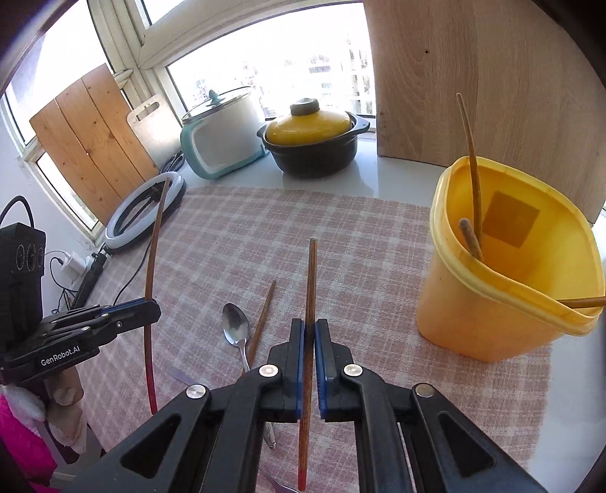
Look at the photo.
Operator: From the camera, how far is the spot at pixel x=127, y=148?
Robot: 17.7 in
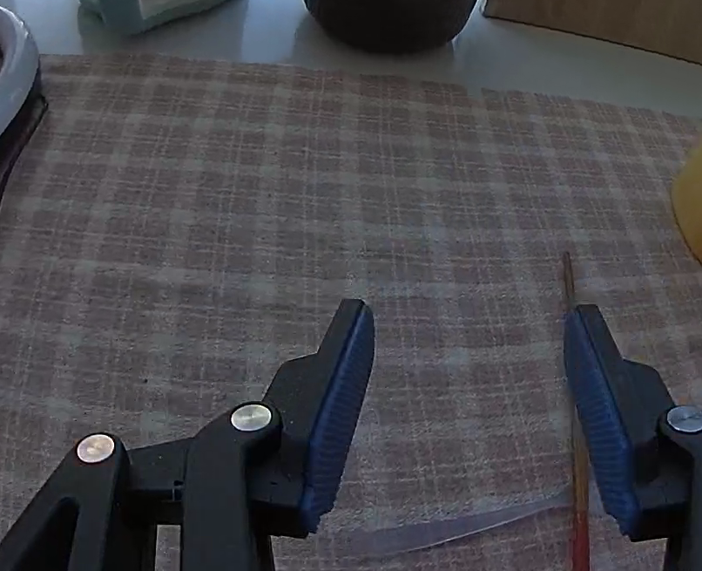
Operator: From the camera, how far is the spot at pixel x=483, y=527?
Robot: 8.7 in
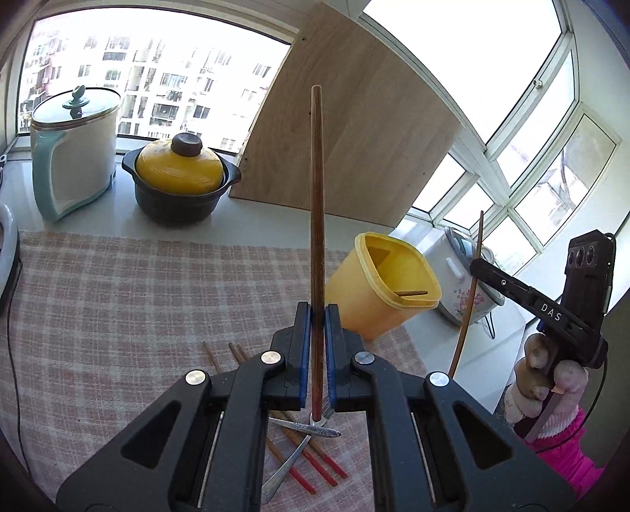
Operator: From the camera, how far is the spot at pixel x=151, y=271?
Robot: 10.5 in
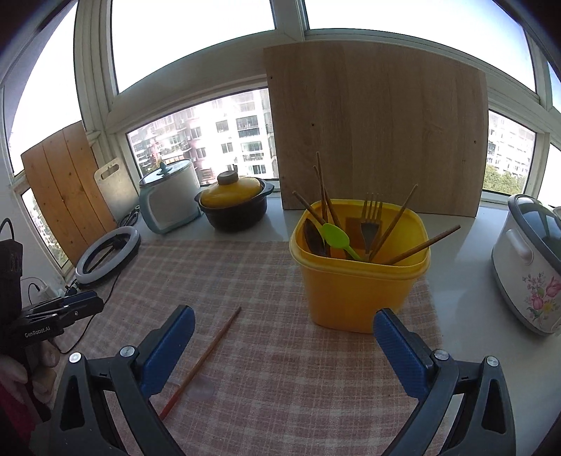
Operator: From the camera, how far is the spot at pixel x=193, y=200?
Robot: 21.4 in
